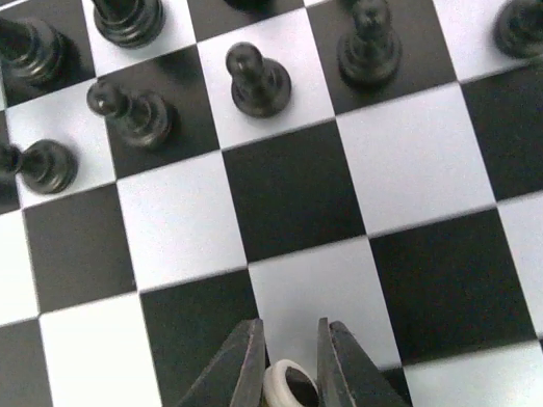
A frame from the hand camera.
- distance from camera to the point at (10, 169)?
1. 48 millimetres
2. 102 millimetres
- 2. 102 millimetres
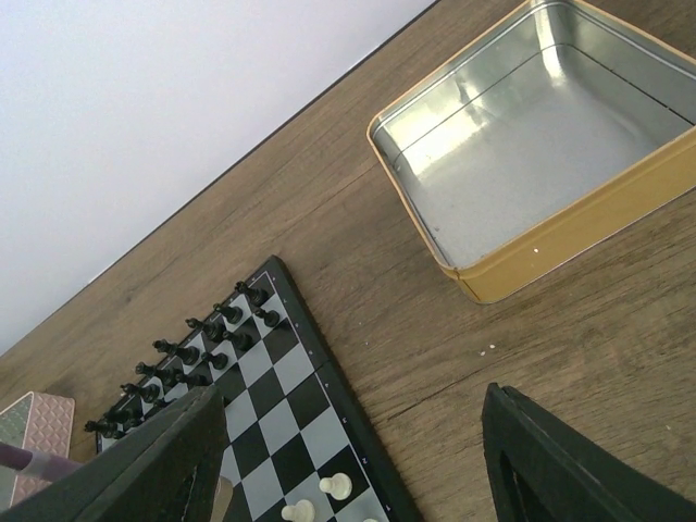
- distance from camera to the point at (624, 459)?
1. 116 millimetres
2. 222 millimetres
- 2. 222 millimetres
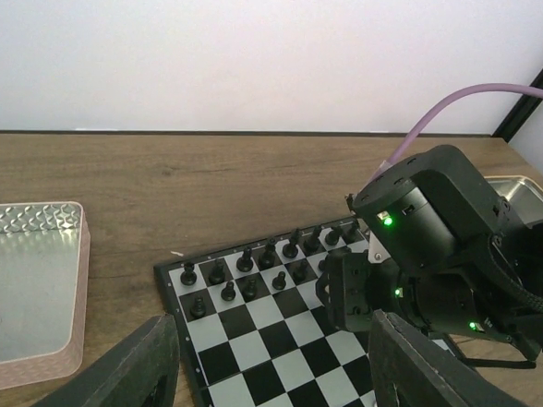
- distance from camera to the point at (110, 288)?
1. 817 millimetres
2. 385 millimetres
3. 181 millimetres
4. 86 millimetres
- 2. 385 millimetres
